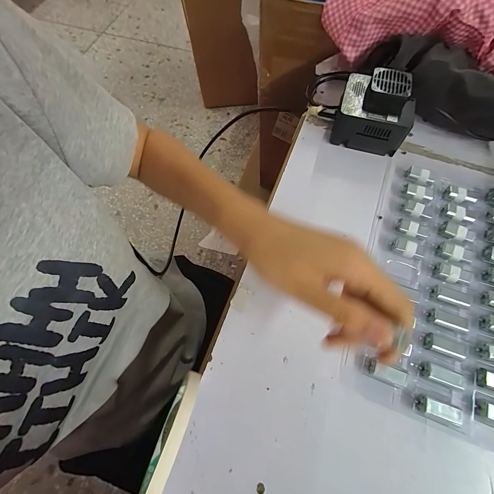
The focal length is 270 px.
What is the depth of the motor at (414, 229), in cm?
26.9
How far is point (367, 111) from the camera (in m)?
0.278
